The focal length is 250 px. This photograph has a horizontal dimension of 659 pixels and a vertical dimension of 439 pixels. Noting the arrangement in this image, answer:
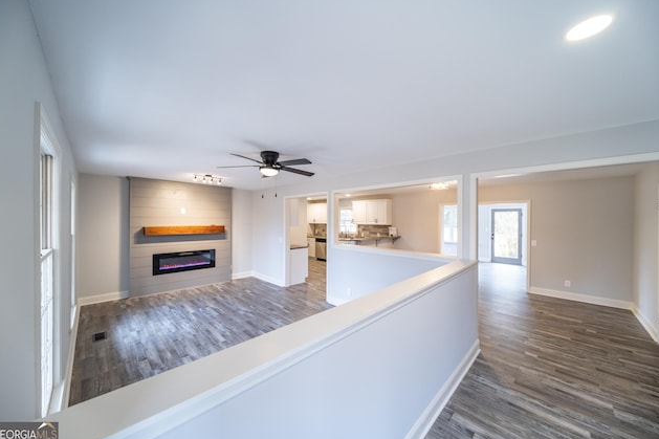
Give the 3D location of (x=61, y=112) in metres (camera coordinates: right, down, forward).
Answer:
(-2.21, -0.88, 2.02)

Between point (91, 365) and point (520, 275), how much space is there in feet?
30.2

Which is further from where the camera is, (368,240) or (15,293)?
(368,240)

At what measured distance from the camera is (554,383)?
2397mm

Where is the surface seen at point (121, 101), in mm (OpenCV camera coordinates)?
(-1561, -884, 1840)

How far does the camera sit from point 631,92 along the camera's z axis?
1.75 meters

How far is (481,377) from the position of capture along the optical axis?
249cm

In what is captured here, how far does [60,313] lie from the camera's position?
2.06 metres

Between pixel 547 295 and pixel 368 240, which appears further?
pixel 368 240

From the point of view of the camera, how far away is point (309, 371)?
0.98 meters

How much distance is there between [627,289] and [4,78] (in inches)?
295

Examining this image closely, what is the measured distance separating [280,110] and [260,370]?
1.83m

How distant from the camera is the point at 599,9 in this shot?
1071 millimetres

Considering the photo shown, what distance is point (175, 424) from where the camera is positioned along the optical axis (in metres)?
0.61

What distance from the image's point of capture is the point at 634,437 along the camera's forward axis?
5.96 feet

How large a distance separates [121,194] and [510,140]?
6733 mm

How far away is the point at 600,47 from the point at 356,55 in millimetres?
1258

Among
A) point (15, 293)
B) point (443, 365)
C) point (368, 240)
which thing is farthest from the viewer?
point (368, 240)

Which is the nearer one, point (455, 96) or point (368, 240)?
point (455, 96)

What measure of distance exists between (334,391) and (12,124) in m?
1.63

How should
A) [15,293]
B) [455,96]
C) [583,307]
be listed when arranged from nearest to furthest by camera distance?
[15,293] → [455,96] → [583,307]

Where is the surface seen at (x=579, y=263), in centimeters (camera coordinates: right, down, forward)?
(487, 86, 489)

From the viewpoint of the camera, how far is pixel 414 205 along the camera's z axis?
726 centimetres
